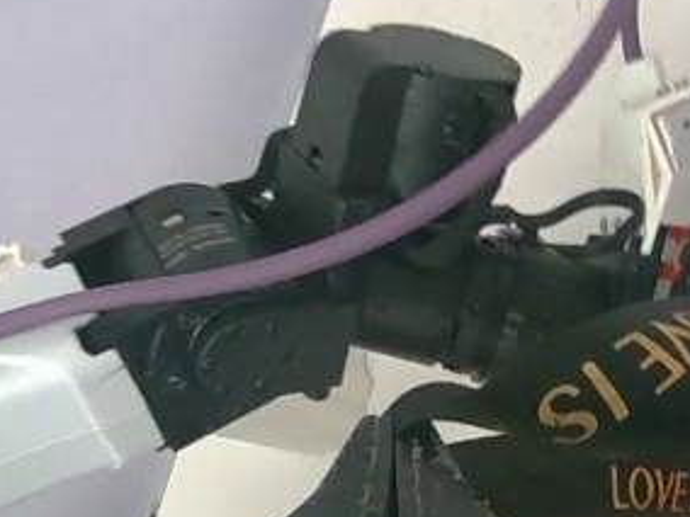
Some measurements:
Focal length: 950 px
Operator: How long would a straight line from the spot at column 601, row 285 to the spot at column 193, row 158 be? Use inches. Leave out the unit.
Robot: 21.2
Operator: Is the spot at column 98, row 394 more remote from the camera than the spot at column 156, row 42? Answer yes or no.
Robot: No.
Operator: Would the spot at column 193, row 158 be more than 10 in from the camera in this shot? Answer yes or no.
Robot: Yes.
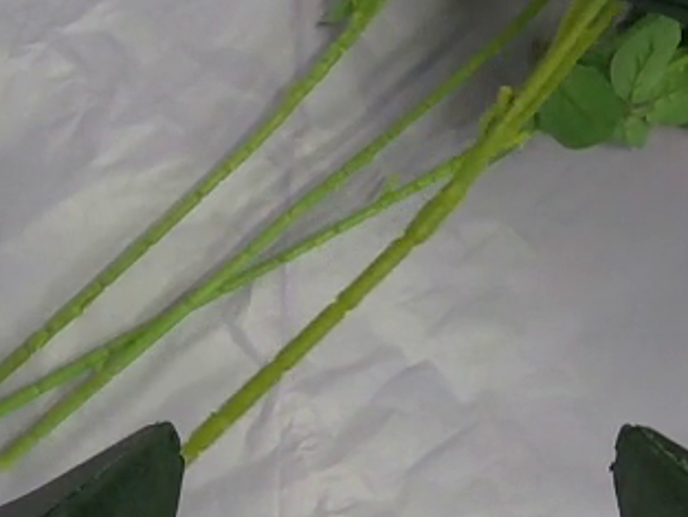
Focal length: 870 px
Operator: How long would a straight line from the spot at column 576, row 445 to the spot at column 434, row 240 be? Use inches. Leave out the unit.
Robot: 4.7
Operator: Would the spot at column 576, row 445 be more than 12 in from the camera in this shot? Answer yes or no.
Robot: Yes.
